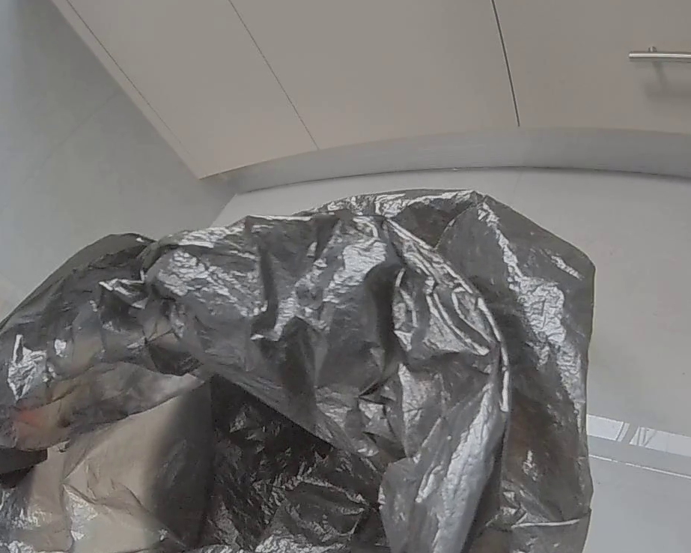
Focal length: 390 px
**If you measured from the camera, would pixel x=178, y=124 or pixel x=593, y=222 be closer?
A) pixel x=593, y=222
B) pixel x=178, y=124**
A

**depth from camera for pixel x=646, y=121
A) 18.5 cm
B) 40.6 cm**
B

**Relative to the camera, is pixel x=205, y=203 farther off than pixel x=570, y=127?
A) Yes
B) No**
A

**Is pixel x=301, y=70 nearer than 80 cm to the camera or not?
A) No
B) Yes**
B

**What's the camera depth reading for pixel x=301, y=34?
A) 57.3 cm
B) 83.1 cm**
A

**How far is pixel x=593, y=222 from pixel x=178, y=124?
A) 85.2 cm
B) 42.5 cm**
A

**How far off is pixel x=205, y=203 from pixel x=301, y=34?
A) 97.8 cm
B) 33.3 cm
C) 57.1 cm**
C

